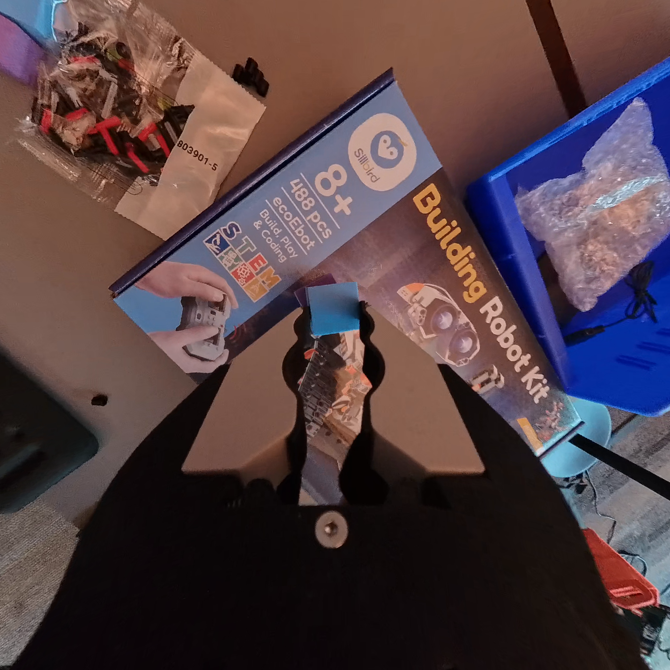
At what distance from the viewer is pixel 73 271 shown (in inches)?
8.47

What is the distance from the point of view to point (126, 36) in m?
0.18

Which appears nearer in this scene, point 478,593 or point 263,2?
point 478,593

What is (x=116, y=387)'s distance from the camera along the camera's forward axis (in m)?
0.24

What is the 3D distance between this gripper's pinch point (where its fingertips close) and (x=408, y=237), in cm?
8.5

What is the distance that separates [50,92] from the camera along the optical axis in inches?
7.30

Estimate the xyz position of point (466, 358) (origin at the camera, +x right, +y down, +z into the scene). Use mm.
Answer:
(103, 18, 220)

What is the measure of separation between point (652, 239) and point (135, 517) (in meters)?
0.37

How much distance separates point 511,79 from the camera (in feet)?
0.79

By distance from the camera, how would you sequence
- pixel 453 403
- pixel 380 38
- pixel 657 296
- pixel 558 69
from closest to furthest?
1. pixel 453 403
2. pixel 380 38
3. pixel 558 69
4. pixel 657 296

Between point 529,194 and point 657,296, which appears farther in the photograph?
point 657,296

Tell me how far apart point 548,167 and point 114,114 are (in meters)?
0.35

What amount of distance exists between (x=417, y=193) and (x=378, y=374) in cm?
14.9

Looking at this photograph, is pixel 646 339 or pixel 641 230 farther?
pixel 646 339

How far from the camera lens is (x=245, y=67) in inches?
7.66

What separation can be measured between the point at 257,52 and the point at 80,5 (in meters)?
0.10

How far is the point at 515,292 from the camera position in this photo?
240 millimetres

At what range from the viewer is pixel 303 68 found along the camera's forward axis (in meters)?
0.21

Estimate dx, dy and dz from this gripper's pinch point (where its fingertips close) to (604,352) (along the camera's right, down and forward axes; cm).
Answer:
(25.0, 3.1, 10.9)

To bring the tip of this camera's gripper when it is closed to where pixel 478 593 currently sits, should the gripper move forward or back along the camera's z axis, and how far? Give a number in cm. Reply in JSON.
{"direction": "back", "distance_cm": 11.0}

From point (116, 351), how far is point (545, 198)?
36.9cm

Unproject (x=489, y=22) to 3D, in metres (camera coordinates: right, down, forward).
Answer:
(0.126, -0.254, 0.229)

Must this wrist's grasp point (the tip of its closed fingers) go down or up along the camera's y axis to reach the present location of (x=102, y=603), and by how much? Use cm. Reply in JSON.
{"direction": "down", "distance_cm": 5.4}

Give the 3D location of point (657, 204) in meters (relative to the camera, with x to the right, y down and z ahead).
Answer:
(0.261, -0.106, 0.227)

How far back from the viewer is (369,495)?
0.621 ft

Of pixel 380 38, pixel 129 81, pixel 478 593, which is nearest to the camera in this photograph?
pixel 478 593

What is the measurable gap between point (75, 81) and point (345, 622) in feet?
1.01
